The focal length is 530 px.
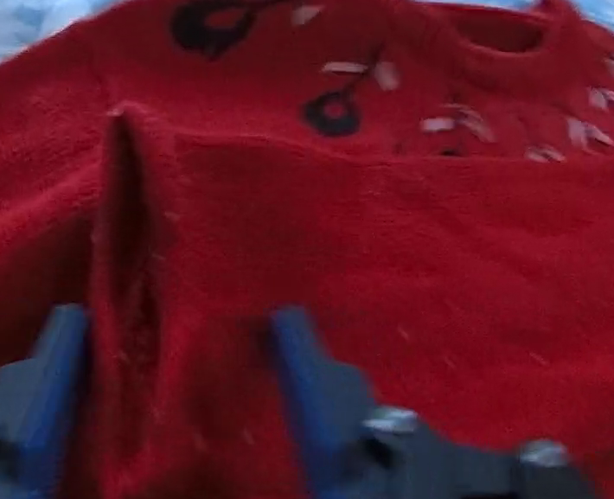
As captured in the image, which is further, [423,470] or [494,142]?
[494,142]

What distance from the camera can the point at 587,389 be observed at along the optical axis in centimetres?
14.0

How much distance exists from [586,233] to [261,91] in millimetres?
128

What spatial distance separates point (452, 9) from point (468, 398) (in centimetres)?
16.6

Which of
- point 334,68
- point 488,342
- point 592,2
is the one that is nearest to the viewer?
point 488,342

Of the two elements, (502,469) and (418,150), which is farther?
(418,150)

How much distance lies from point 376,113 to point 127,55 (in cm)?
8.9

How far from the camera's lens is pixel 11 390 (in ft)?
0.25

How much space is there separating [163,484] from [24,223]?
6.9 cm

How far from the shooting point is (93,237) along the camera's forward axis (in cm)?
11.6

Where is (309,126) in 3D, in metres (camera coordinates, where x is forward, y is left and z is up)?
(0.169, -0.001, 0.040)

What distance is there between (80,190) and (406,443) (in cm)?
9.4

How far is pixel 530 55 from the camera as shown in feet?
0.73

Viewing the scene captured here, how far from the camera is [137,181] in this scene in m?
0.12

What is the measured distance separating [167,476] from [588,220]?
6.47 inches

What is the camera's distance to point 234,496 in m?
0.10

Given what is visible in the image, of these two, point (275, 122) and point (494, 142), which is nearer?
point (275, 122)

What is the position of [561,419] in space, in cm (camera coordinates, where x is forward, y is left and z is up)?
(13.3, -7.5, -4.9)

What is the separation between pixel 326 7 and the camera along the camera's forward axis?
18.8 centimetres

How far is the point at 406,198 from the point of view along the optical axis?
0.16 m

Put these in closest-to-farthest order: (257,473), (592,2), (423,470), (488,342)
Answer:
1. (423,470)
2. (257,473)
3. (488,342)
4. (592,2)

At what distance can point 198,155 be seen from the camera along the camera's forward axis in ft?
0.44

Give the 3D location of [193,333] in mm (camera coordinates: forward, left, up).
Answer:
(109, 23, -18)
